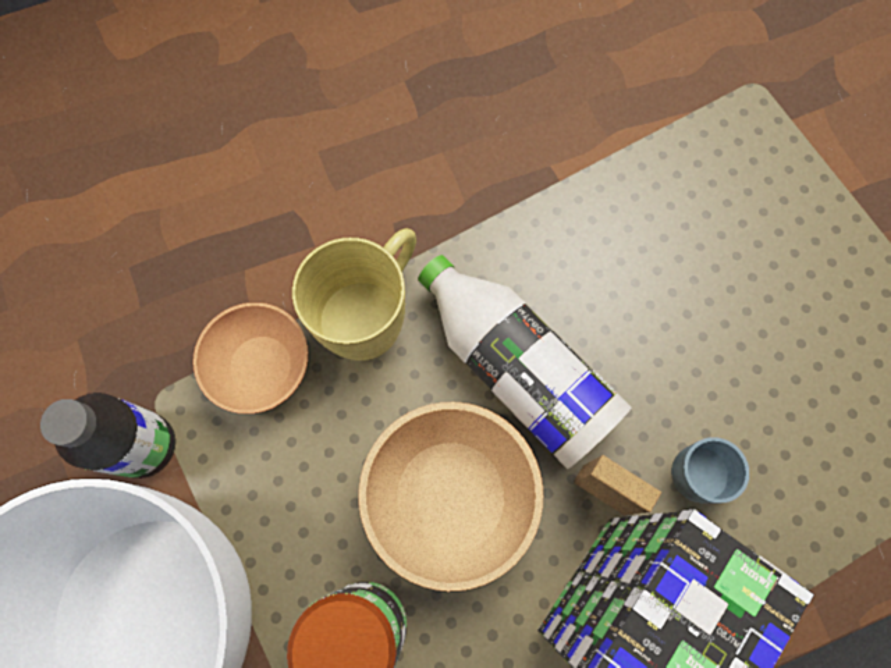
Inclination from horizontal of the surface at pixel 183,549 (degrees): 0°
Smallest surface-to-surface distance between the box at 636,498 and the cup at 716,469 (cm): 3.3 cm
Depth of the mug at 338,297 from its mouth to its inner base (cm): 7.8 cm
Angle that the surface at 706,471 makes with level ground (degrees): 0°
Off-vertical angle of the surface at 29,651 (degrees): 18°
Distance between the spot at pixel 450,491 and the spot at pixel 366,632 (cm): 15.6 cm
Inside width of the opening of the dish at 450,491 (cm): 12.4 cm
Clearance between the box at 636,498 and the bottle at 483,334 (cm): 0.8 cm
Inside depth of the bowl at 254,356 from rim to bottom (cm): 3.0 cm
